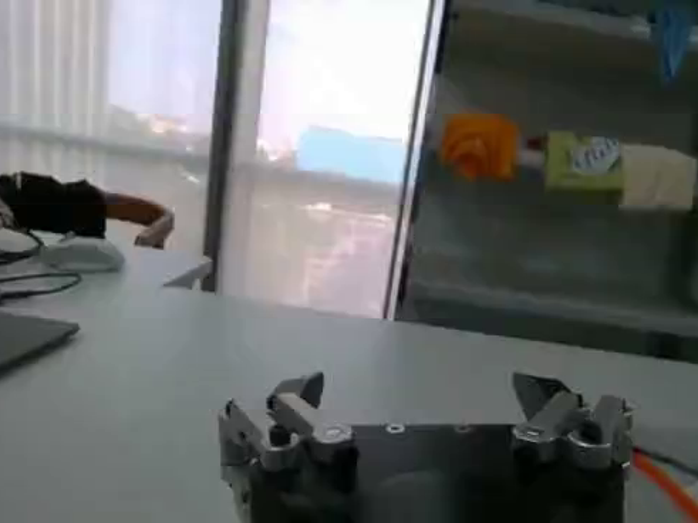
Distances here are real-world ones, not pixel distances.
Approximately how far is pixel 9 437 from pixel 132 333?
0.614 ft

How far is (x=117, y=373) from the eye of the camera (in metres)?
0.411

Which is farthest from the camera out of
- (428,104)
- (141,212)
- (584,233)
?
(141,212)

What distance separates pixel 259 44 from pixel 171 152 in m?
0.519

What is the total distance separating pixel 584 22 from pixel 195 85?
1.332 metres

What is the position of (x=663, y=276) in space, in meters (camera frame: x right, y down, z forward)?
(1.060, 0.050, 1.482)

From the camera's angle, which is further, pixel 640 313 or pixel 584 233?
pixel 584 233

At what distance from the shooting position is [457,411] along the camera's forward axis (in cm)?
41.0

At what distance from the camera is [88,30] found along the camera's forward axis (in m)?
1.792

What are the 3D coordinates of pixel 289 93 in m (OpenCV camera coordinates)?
(-0.213, -0.613, 1.738)

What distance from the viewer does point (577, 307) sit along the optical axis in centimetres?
114.9

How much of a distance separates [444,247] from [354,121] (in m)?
0.572

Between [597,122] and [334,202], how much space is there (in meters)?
0.944

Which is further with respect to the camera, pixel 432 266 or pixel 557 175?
pixel 432 266

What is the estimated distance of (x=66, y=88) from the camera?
184.0cm

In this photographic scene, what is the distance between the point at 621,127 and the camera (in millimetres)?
1456

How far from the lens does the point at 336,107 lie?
67.54 inches

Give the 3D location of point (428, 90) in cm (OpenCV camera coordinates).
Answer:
(17.6, -37.7, 102.2)

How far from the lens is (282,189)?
5.894 feet

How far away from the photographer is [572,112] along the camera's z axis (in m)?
1.466

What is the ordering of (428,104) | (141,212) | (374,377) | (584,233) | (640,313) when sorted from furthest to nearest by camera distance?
(141,212) > (584,233) > (640,313) > (428,104) > (374,377)

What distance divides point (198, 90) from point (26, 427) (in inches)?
65.85
